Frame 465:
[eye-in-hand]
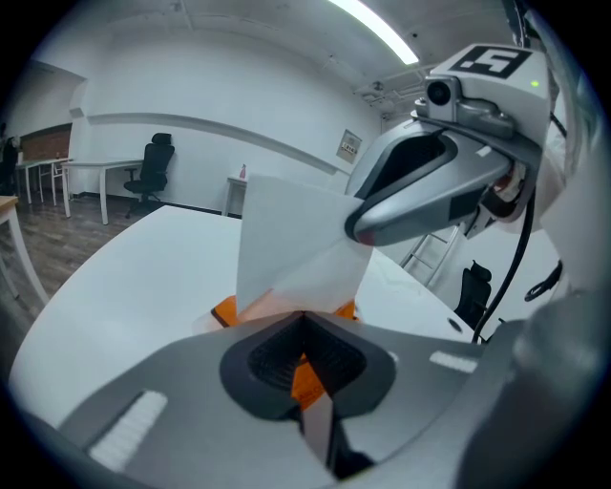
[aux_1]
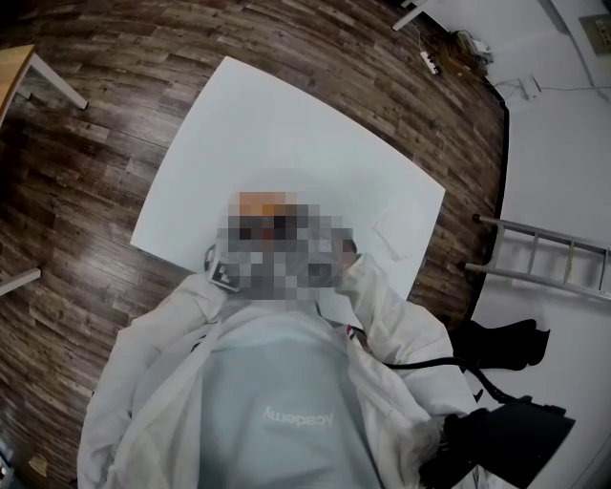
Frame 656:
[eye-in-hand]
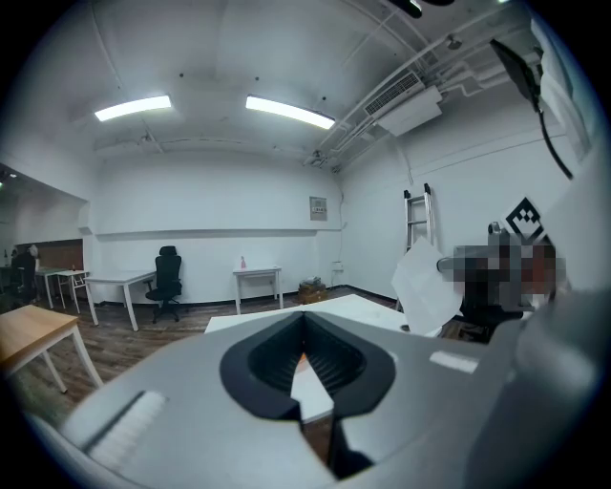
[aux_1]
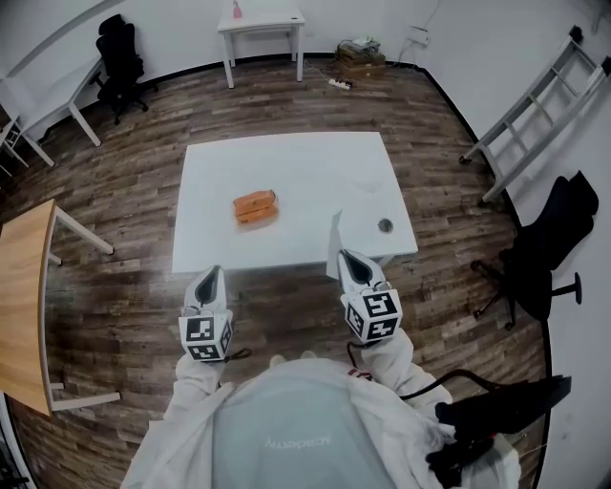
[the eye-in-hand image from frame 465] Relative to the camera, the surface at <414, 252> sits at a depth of 150cm.
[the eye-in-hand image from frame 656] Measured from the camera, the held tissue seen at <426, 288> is 20cm away.
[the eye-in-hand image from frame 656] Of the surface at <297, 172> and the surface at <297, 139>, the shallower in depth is the surface at <297, 139>.
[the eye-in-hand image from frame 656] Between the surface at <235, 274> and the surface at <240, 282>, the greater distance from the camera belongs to the surface at <240, 282>.
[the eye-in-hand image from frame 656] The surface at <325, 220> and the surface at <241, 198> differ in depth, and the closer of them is the surface at <241, 198>.
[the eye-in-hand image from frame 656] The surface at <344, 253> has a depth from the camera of 312cm.
